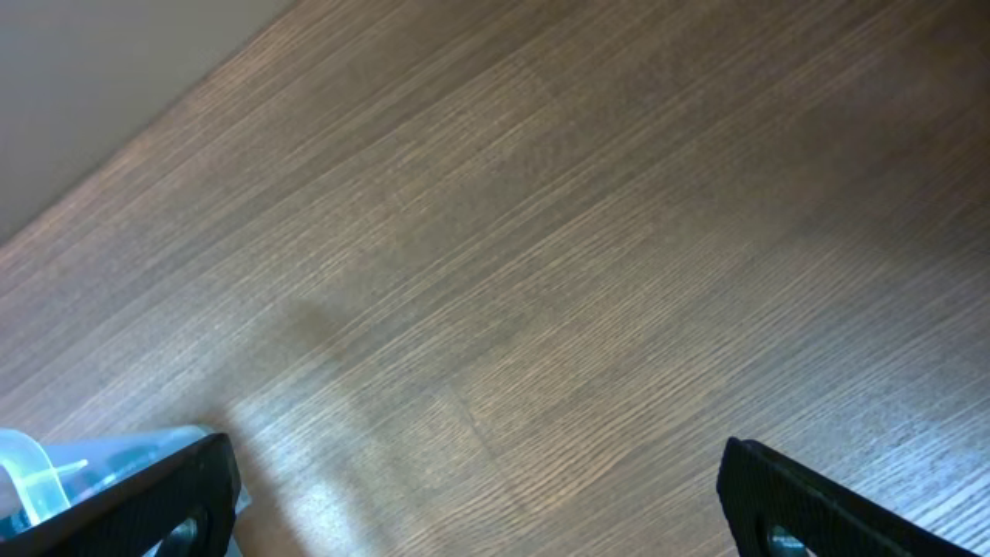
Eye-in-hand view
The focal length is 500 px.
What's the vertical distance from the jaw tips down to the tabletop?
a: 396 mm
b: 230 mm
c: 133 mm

b

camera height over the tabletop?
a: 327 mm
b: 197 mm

a

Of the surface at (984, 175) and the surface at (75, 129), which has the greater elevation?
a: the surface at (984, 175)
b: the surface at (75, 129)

b

